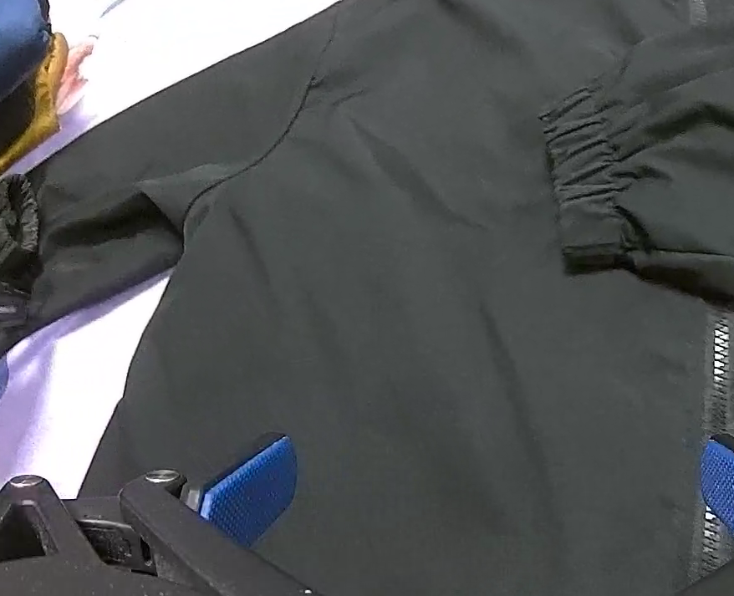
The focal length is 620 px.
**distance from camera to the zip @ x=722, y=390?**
About 201 mm.

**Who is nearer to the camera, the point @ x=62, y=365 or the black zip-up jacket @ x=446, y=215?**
The black zip-up jacket.

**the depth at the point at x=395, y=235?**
Approximately 288 mm.

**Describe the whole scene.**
A dark jacket with elasticated cuffs and a zip is spread out on a pale, lavender-tinted surface. The black gripper with blue textured pads reaches in from the bottom of the view. Blue, mustard-yellow and pinkish items are partly visible at the upper left.

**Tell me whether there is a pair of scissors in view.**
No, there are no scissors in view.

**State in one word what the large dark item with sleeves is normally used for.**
Wearing

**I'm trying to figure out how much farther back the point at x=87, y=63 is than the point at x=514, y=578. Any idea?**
The point at x=87, y=63 sits 366 mm further back.

